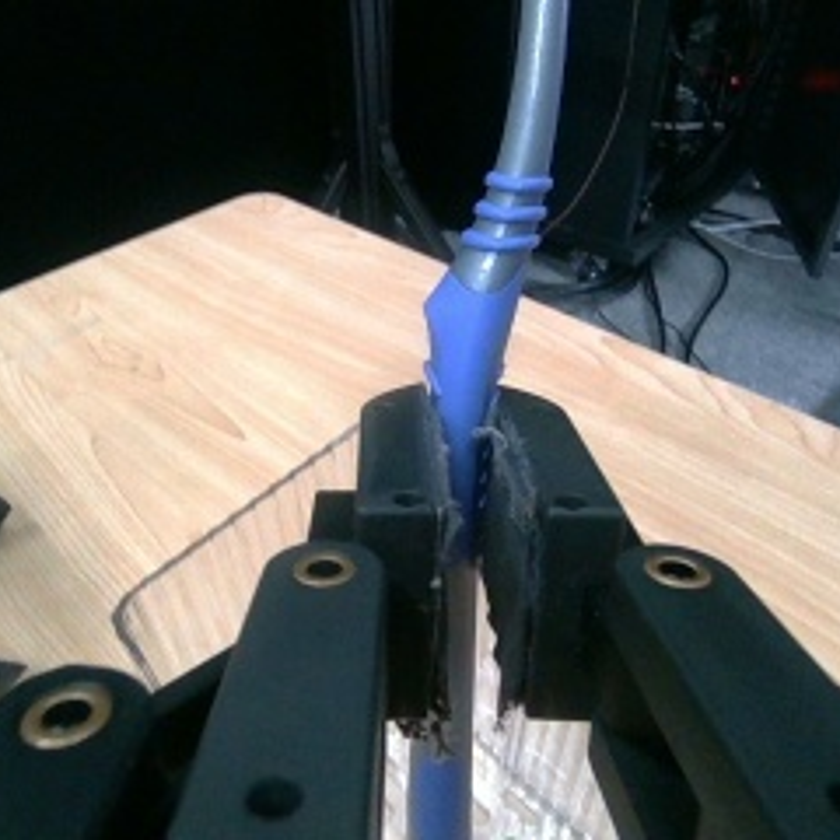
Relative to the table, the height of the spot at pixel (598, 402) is 0 mm.
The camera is 240 mm above the table.
